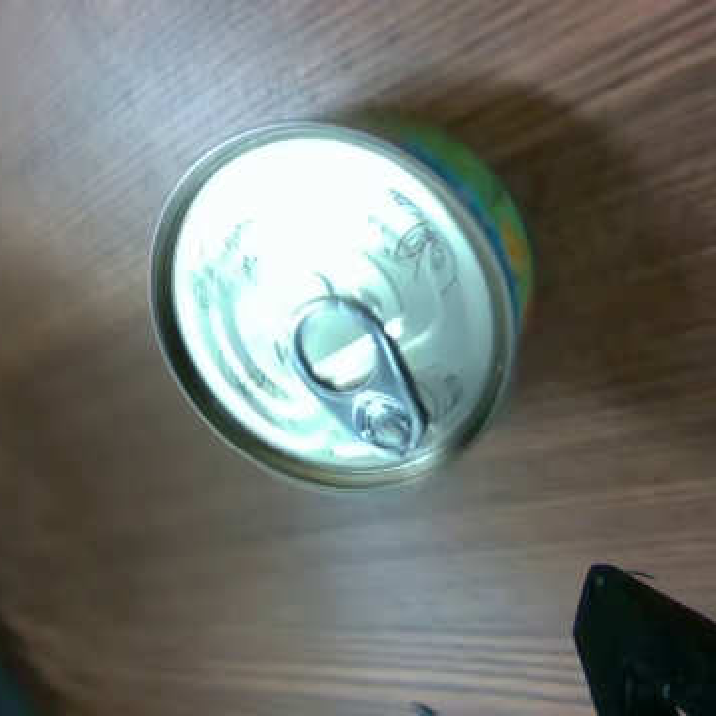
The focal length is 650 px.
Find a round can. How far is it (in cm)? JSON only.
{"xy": [341, 275], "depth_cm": 12.2}
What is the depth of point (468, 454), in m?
0.160
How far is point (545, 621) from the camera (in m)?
0.169
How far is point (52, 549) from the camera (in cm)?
27.1
